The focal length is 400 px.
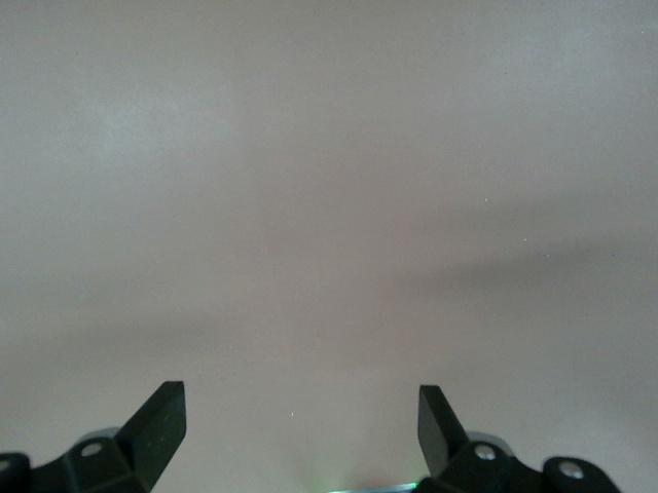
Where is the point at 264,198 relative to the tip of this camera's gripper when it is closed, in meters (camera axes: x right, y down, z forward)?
(-0.079, -0.126, 0.369)

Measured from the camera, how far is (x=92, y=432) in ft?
2.047

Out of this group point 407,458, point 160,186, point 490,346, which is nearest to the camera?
point 160,186

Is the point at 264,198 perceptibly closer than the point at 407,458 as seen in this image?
Yes

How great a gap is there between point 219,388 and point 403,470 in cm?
32.3

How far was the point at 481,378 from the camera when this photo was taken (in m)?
0.595

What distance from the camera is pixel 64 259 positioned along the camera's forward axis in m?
0.557

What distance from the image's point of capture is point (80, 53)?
0.493m

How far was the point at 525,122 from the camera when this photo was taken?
507mm

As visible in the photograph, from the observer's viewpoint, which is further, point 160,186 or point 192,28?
point 160,186

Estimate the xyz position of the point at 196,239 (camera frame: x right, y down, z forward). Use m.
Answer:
(-0.186, -0.011, 0.548)

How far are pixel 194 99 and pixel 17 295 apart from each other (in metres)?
0.386

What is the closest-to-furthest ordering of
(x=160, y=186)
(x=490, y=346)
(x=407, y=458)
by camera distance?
(x=160, y=186) → (x=490, y=346) → (x=407, y=458)

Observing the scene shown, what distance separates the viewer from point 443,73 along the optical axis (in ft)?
1.620

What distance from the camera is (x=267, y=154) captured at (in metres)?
0.519

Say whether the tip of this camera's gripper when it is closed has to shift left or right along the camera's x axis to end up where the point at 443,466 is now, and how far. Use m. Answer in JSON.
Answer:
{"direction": "right", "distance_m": 0.044}

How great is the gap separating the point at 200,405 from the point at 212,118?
0.425 metres

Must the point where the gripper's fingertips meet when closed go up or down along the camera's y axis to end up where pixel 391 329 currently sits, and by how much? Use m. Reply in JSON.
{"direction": "down", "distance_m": 0.058}

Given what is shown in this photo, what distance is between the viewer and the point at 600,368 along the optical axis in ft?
1.930

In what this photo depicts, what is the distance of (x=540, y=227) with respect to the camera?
0.539m

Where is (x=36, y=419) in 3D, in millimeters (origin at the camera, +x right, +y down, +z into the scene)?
(-464, 270, 620)

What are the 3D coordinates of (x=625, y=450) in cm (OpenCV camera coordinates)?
(46.3, 31.9, 62.2)

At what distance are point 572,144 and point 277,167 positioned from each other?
0.386 meters

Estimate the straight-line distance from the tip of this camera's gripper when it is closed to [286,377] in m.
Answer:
0.458

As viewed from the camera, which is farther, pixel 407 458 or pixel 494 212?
pixel 407 458

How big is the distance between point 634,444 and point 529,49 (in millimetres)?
613

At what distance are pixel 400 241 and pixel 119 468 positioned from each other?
1.552 ft
